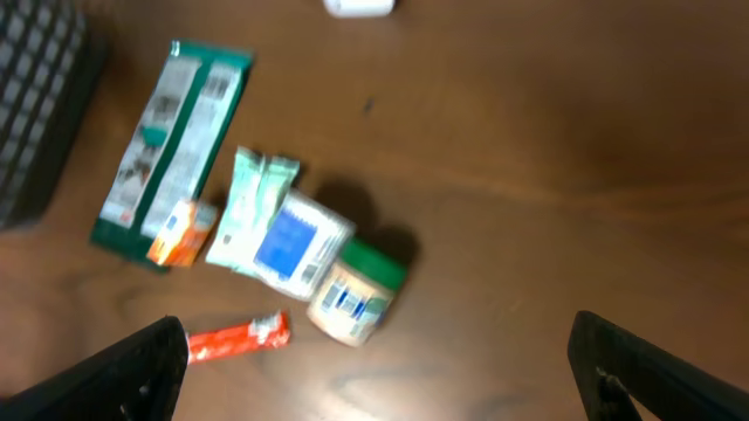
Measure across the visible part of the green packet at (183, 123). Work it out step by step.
Actual size ≈ 30.2 cm
Edges: (126, 257), (216, 48)
Size in the image = √((216 − 126)² + (257 − 48)²) = 228 px
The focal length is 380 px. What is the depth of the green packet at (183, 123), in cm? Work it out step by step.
Distance from the camera = focal length × actual size ÷ size in the image = 380 × 30.2 ÷ 228 = 50.3 cm
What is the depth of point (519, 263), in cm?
37.2
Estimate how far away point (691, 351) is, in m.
0.32
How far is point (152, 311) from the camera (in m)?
0.46
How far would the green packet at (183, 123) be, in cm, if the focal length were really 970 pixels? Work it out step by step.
Distance from the camera = focal length × actual size ÷ size in the image = 970 × 30.2 ÷ 228 = 128.5 cm
